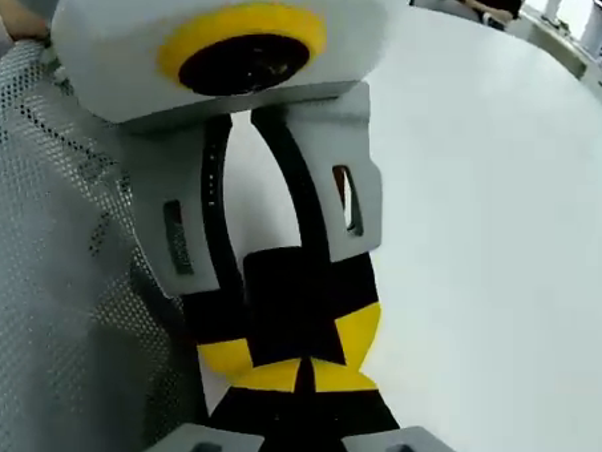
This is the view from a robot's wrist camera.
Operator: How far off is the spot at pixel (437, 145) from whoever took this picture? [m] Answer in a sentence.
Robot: From where the picture was taken, the spot at pixel (437, 145) is about 0.233 meters away.
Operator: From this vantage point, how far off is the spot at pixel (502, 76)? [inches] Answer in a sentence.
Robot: The distance between the lens and the spot at pixel (502, 76) is 13.6 inches.
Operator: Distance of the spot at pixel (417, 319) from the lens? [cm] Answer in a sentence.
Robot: The spot at pixel (417, 319) lies at roughly 15.5 centimeters from the camera.
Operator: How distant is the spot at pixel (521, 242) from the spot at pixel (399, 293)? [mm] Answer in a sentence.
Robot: Measured point to point, the spot at pixel (399, 293) and the spot at pixel (521, 242) are 128 millimeters apart.
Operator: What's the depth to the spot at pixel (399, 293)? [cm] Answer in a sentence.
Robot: The z-distance from the camera to the spot at pixel (399, 293) is 16.4 centimeters.
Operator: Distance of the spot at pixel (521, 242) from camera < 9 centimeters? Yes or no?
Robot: no
